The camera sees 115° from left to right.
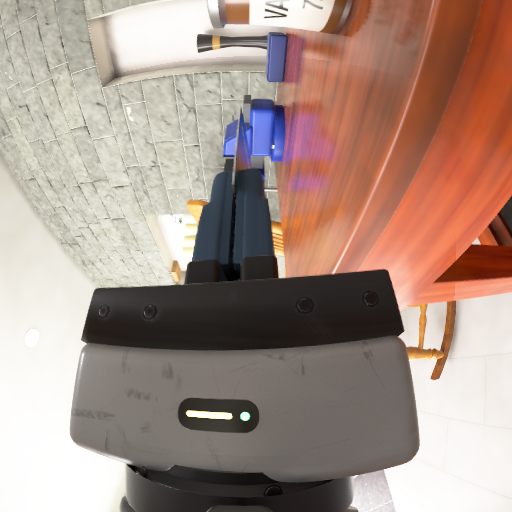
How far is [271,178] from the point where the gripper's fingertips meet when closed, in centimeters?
107.4

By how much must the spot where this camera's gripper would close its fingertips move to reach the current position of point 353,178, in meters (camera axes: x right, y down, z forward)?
(0.080, -0.030, 0.049)

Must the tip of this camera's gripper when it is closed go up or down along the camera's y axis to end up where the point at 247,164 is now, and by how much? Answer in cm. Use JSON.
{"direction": "up", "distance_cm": 3.0}

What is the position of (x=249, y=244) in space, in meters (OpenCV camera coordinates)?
(-0.002, -0.004, 0.085)

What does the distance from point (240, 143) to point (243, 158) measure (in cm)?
1.1

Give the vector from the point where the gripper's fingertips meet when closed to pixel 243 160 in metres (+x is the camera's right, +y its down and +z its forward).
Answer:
(-0.001, -0.025, 0.009)

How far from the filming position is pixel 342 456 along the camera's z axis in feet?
0.132

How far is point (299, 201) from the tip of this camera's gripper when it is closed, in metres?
0.268

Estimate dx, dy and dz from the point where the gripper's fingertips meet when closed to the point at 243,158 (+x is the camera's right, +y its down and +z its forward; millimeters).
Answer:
(-1, -26, 9)

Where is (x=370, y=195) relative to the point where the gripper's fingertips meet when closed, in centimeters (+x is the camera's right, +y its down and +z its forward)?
(8.3, -1.1, 2.6)

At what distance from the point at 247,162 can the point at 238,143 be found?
0.039m

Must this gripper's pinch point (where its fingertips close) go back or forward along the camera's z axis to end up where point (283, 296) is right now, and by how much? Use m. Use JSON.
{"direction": "back", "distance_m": 0.062}

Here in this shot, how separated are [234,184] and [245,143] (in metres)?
0.072

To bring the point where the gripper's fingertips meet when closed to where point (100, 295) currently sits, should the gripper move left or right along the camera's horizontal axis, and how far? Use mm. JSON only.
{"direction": "left", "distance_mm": 45}

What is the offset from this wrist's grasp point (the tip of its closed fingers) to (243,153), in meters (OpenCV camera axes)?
(-0.001, -0.030, 0.011)

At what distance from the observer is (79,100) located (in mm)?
732

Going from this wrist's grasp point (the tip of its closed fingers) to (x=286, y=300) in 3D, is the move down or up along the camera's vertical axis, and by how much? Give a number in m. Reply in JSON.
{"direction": "down", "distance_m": 0.041}

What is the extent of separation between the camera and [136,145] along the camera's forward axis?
0.962 m

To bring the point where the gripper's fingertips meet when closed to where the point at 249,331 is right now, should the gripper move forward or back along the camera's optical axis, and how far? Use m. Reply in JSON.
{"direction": "back", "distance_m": 0.067}

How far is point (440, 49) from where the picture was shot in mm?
69
